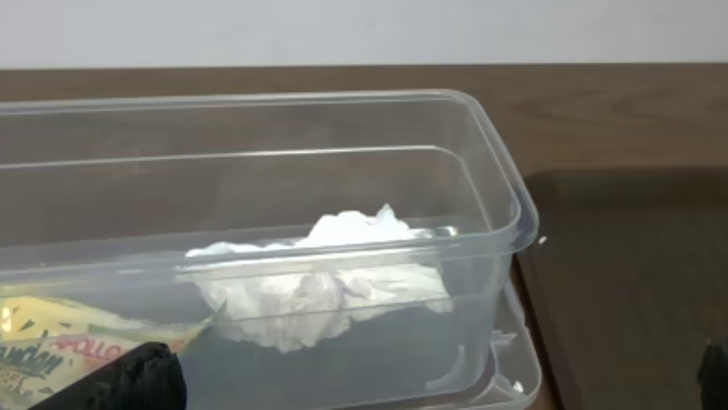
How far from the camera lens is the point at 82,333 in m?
0.236

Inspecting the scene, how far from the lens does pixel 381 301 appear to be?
0.240m

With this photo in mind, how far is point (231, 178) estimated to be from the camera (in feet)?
1.132

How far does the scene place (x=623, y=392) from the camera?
0.920 feet

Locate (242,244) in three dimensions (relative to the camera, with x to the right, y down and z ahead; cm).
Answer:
(-6.9, 2.2, 36.5)

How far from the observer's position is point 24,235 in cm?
35.6

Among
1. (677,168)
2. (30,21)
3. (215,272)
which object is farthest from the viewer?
(30,21)

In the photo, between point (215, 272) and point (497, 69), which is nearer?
point (215, 272)

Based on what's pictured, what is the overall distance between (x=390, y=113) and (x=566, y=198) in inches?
6.29

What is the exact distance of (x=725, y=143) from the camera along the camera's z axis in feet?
1.544

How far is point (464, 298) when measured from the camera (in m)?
0.244

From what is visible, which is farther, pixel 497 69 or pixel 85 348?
pixel 497 69

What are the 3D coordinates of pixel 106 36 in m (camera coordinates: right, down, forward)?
(-0.244, -0.163, 0.595)

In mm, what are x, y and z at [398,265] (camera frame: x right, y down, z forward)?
(14, 22, 231)

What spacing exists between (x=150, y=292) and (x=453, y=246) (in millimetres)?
109

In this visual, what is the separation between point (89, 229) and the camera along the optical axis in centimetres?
35.9

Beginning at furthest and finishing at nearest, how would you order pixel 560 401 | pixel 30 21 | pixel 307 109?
pixel 30 21 → pixel 307 109 → pixel 560 401

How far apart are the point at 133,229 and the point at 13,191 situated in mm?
62

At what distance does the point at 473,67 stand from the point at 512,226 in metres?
0.412

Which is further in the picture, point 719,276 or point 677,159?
point 677,159

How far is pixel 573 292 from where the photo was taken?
0.336m

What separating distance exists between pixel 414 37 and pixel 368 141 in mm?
297

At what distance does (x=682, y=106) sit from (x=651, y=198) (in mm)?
175
